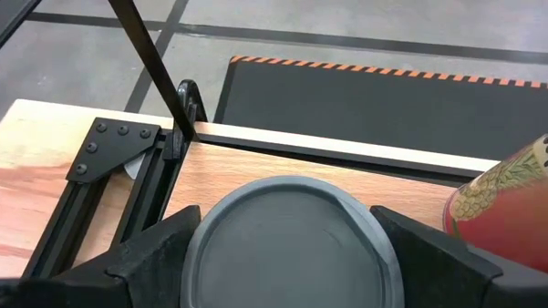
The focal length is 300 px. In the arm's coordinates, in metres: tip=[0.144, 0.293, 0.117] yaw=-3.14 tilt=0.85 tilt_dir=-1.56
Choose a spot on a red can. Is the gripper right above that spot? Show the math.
Red can: pixel (502, 205)
Going straight down, the gripper lands at: (286, 218)
Offset right in the image ≈ 0.103 m
Offset up in the image ≈ 0.014 m
Image right, in the arm's axes = (cos(yaw), sin(yaw)) = (cos(-3.14), sin(-3.14)) = (-1.000, -0.002)
Image up, in the arm's axes = (-sin(yaw), cos(yaw)) = (0.002, -1.000)
Move = offset right × image right + offset up × image up = 0.103 × (-1.000, -0.002) + 0.014 × (0.002, -1.000) = (-0.103, -0.014) m
Target = tip + move = (0.144, 0.293) + (-0.103, -0.014) = (0.041, 0.279) m
Distance to move = √((-0.103)² + (-0.014)²) = 0.104 m
Lined up (within 0.02 m)? 0.104 ≥ 0.02, so no
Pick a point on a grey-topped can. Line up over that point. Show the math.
Grey-topped can: pixel (294, 251)
Going straight down, the gripper lands at: (286, 218)
Offset right in the image ≈ 0.001 m
Offset up in the image ≈ -0.014 m
Image right, in the arm's axes = (cos(yaw), sin(yaw)) = (cos(-3.14), sin(-3.14)) = (-1.000, -0.002)
Image up, in the arm's axes = (-sin(yaw), cos(yaw)) = (0.002, -1.000)
Move = offset right × image right + offset up × image up = 0.001 × (-1.000, -0.002) + (-0.014) × (0.002, -1.000) = (-0.001, 0.014) m
Target = tip + move = (0.144, 0.293) + (-0.001, 0.014) = (0.143, 0.307) m
Distance to move = √((-0.001)² + 0.014²) = 0.014 m
Lined up to begin with (within 0.02 m)? 0.014 < 0.02, so yes
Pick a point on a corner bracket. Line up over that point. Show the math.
Corner bracket: pixel (110, 149)
Going straight down, the gripper lands at: (286, 218)
Offset right in the image ≈ -0.135 m
Offset up in the image ≈ 0.094 m
Image right, in the arm's axes = (cos(yaw), sin(yaw)) = (cos(-3.14), sin(-3.14)) = (-1.000, -0.002)
Image up, in the arm's axes = (-sin(yaw), cos(yaw)) = (0.002, -1.000)
Move = offset right × image right + offset up × image up = -0.135 × (-1.000, -0.002) + 0.094 × (0.002, -1.000) = (0.135, -0.094) m
Target = tip + move = (0.144, 0.293) + (0.135, -0.094) = (0.279, 0.199) m
Distance to move = √(0.135² + (-0.094)²) = 0.165 m
Lined up to begin with (within 0.02 m)? 0.165 ≥ 0.02, so no
